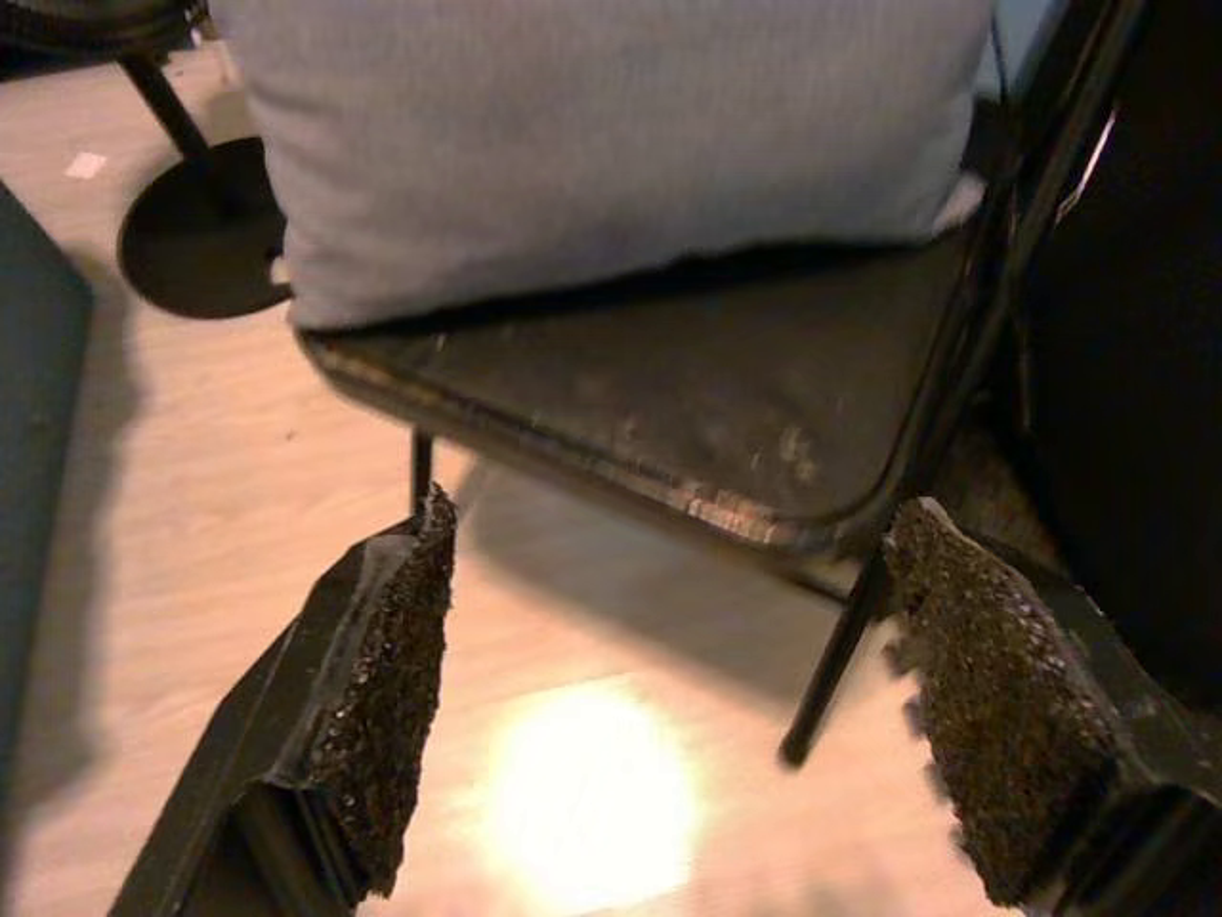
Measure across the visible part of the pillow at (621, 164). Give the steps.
Physical size ≈ 35.8 cm
Edges: (268, 164), (957, 164)
Apparent size = 957 − 268 = 689 px
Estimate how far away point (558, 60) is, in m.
0.326
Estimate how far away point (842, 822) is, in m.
0.676
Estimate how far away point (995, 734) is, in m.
0.083
